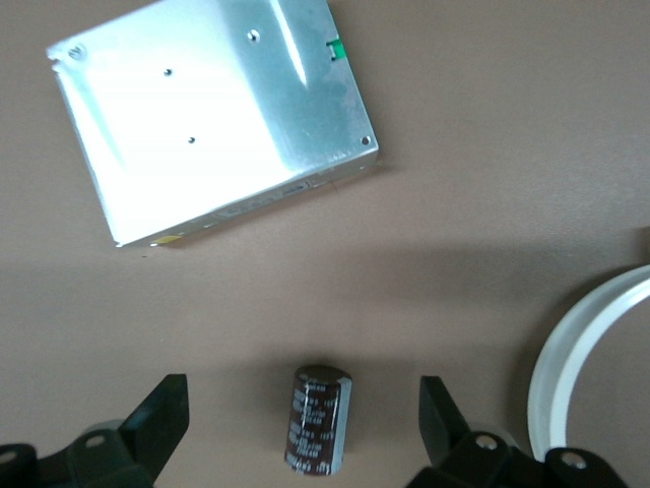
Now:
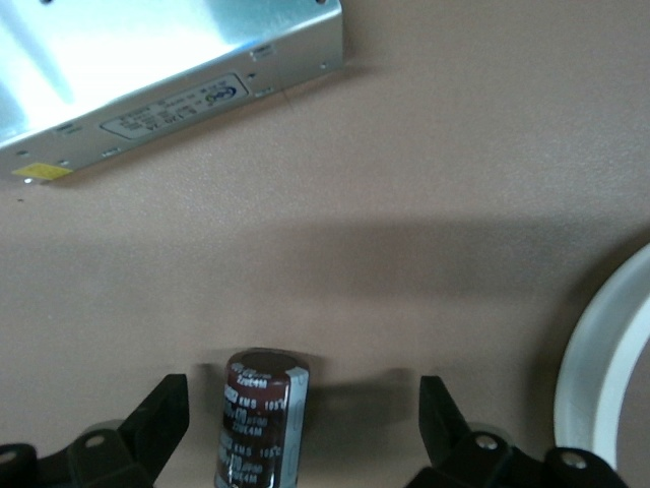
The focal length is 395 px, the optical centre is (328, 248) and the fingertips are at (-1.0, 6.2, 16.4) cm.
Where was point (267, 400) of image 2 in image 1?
[325, 399]
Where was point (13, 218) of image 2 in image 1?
[137, 267]
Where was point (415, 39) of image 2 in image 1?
[425, 146]
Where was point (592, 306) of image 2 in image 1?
[567, 316]
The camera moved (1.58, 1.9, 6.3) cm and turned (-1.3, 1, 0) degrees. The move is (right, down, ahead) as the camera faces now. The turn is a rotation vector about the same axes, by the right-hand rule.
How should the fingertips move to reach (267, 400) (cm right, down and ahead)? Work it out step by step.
In image 1: (325, 399)
Lens distortion: small
With the camera's turn undone = (325, 399) rotated by (1.3, -1, 0) degrees = (318, 389)
Parallax in x = 318 - 267 = 51 px
Pixels from centre = 318 - 328 = -10 px
Depth = (focal length · move right - pixels from centre · move ahead) / parallax = (395 · 1.58 - (-10) · 6.3) / 51 = (624.1 - (-63)) / 51 = 687.1 / 51 = 13.5 cm
Right of the camera = (x - centre x) · depth / focal length = (267 - 328) · 13.5 / 395 = -2.1 cm
Down from the camera = (y - centre y) · depth / focal length = (400 - 248) · 13.5 / 395 = 5.2 cm
Offset = (right, down, depth) - fingertips = (-2.1, 5.2, 13.5) - (-1.0, 6.2, 16.4) = (-1.1, -1.0, -2.9) cm
Between the fingers? maybe
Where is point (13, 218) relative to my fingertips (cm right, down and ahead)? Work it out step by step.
In image 1: (137, 267)
Lens distortion: small
With the camera's turn undone = (137, 267) rotated by (1.3, -1, 0) degrees = (129, 258)
Parallax in x = 129 - 13 = 116 px
Pixels from centre = 129 - 328 = -199 px
Depth = (focal length · move right - pixels from centre · move ahead) / parallax = (395 · 1.58 - (-199) · 6.3) / 116 = (624.1 - (-1253.7)) / 116 = 1877.8 / 116 = 16.2 cm
Right of the camera ≈ -13.1 cm
Down from the camera ≈ -1.3 cm
Offset = (right, down, depth) - fingertips = (-13.1, -1.3, 16.2) - (-1.0, 6.2, 16.4) = (-12.1, -7.5, -0.2) cm
Between the fingers? no
